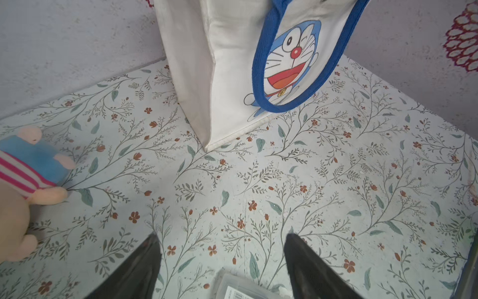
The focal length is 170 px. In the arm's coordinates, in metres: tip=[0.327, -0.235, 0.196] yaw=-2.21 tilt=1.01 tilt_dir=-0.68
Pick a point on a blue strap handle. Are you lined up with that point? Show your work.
Blue strap handle: at (274, 17)
Spot straight below the gripper: (219, 250)
Offset right in the image ≈ 0.043 m
Offset up in the image ≈ 0.173 m
Image right, in the arm's axes = (cos(yaw), sin(yaw)) = (cos(-2.21), sin(-2.21)) = (-0.597, -0.803)
Image up, in the arm's axes = (-sin(yaw), cos(yaw)) = (0.803, -0.597)
Move = offset right × image right + offset up × image up = 0.043 × (-0.597, -0.803) + 0.173 × (0.803, -0.597) = (0.113, -0.138) m
Goal = tip + move = (0.327, -0.235) + (0.113, -0.138) = (0.440, -0.373) m
Length of the move = √(0.113² + (-0.138)²) = 0.178 m
Lined up (within 0.02 m)? 0.178 ≥ 0.02, so no
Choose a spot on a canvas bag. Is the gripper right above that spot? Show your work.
Canvas bag: at (253, 54)
Spot straight below the gripper: (219, 250)
Offset right in the image ≈ 0.032 m
Offset up in the image ≈ 0.188 m
Image right, in the arm's axes = (cos(yaw), sin(yaw)) = (cos(-2.21), sin(-2.21)) = (-0.597, -0.803)
Image up, in the arm's axes = (-sin(yaw), cos(yaw)) = (0.803, -0.597)
Move = offset right × image right + offset up × image up = 0.032 × (-0.597, -0.803) + 0.188 × (0.803, -0.597) = (0.132, -0.138) m
Goal = tip + move = (0.327, -0.235) + (0.132, -0.138) = (0.459, -0.373) m
Length of the move = √(0.132² + (-0.138)²) = 0.191 m
Lined up (within 0.02 m)? 0.191 ≥ 0.02, so no
